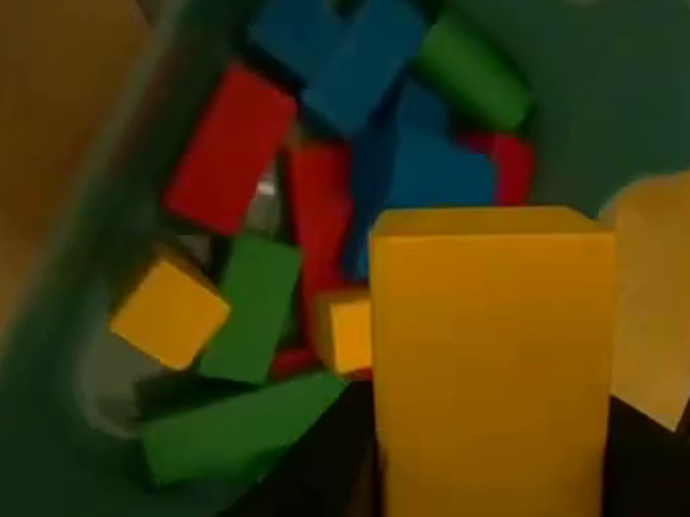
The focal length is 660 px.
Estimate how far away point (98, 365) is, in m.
0.264
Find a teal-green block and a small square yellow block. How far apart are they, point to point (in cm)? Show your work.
Teal-green block: at (260, 274), depth ≈ 24.2 cm
Small square yellow block: at (341, 325), depth ≈ 25.2 cm
Offset in the image plane ≈ 3.4 cm
Depth offset = 25.2 - 24.2 = 1.0 cm
Straight-line distance = √(offset in the image plane² + depth offset²) = √(3.4² + 1.0²) = 3.5 cm
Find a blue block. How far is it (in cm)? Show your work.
Position in the image: (364, 67)
Edges: (325, 120), (405, 3)
Apparent size = √((405 - 325)² + (120 - 3)²) = 142 px
Real size ≈ 5.7 cm
Distance from the camera = focal length × real size / apparent size = 660 × 5.7 / 142 = 26.5 cm
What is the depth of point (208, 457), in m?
0.243
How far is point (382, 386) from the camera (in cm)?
8.0
